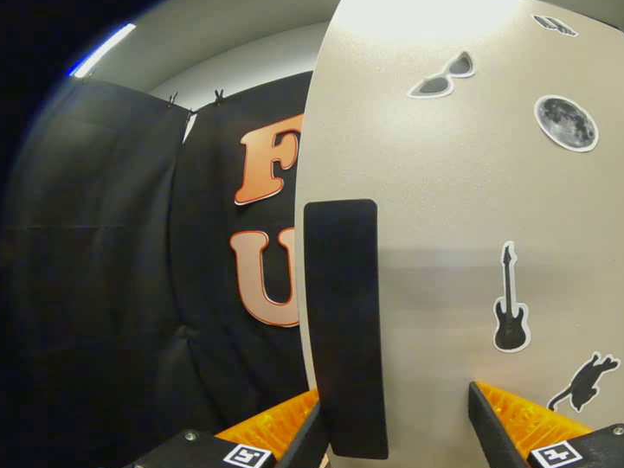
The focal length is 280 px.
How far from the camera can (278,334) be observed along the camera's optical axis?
2.352ft

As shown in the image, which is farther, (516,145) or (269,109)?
(269,109)

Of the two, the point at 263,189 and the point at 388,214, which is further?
the point at 263,189

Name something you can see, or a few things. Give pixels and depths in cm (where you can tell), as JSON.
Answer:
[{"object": "cabinet door", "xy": [532, 234], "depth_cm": 11.0}, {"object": "handle", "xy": [345, 329]}]

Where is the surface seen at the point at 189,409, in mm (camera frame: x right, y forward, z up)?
(-487, 725, -626)

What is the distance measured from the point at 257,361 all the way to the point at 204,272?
1.119ft

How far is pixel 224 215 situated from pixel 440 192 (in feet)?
2.564

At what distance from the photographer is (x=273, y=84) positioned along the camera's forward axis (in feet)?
2.850

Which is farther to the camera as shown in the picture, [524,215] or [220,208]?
[220,208]

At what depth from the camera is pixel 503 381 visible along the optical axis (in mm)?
104

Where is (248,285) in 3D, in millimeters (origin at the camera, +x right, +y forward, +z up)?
(-182, 771, -157)

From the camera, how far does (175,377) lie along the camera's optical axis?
75.0 cm

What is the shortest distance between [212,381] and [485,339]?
0.963 meters

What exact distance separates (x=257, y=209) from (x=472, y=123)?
2.291 feet

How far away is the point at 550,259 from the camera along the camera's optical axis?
0.344 feet

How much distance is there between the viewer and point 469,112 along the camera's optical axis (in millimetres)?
130

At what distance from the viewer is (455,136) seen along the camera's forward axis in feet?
0.432

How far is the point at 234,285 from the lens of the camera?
2.604 ft
